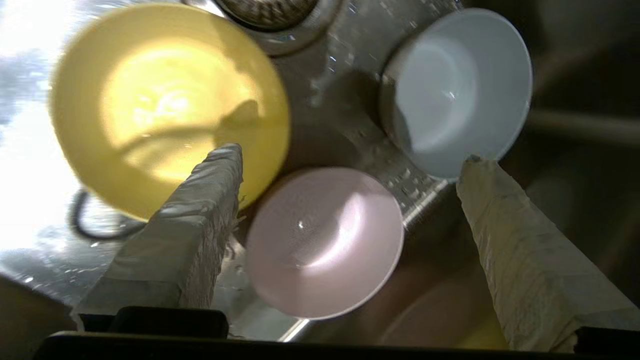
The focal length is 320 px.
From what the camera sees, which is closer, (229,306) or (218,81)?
(218,81)

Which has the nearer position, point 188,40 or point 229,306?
point 188,40

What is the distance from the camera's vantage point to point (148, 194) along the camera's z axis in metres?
0.195

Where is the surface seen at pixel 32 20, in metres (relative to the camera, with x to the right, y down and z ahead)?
(-0.156, -0.087, 0.173)

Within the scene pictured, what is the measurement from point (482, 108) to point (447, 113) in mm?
27

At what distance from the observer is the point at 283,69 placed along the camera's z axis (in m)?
0.229

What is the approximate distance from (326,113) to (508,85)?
0.140m

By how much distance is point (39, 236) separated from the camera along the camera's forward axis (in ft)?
0.684

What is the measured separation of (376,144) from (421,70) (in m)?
0.066

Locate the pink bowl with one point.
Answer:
(324, 242)

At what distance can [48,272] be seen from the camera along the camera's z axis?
0.216 meters

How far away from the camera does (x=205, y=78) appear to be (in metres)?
0.196

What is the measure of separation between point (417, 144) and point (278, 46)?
0.433 feet

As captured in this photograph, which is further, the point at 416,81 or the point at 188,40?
the point at 416,81

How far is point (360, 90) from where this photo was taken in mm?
245

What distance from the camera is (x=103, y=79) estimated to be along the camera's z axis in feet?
0.576

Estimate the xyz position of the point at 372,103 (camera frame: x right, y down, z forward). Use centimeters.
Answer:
(4.0, -6.1, 25.2)

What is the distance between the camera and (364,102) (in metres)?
0.249
